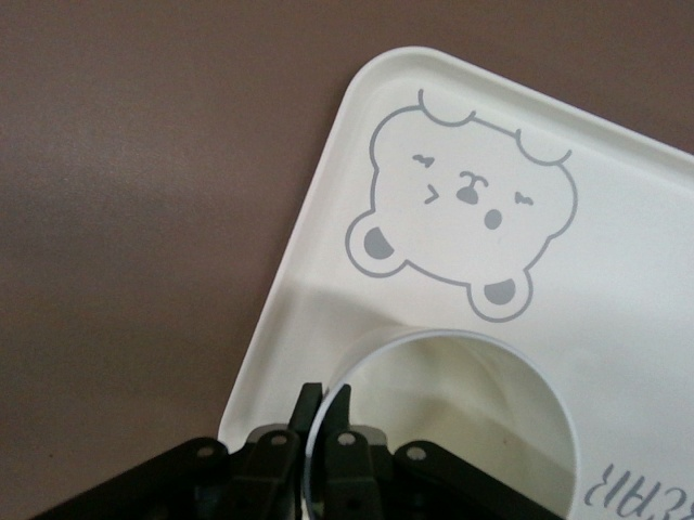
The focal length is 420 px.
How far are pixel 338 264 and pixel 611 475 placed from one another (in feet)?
0.561

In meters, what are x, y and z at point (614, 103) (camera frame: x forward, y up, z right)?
(0.203, 0.079, 0.129)

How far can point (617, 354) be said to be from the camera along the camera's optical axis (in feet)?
0.675

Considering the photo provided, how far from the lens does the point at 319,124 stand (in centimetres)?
20.0

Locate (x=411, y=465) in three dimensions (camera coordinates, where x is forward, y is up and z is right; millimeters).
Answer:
(106, -51, 15)

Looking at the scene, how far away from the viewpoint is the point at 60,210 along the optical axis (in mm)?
197

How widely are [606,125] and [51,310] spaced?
10.79 inches

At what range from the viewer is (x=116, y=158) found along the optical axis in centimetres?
19.7

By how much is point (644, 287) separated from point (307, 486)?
0.614 ft

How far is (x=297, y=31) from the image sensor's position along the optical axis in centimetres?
19.8

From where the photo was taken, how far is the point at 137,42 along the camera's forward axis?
196 millimetres

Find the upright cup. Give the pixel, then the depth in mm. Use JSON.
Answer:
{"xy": [466, 433], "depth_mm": 187}

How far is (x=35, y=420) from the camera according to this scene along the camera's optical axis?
20.0 centimetres

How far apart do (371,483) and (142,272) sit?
0.155 meters

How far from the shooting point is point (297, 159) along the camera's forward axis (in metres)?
0.200
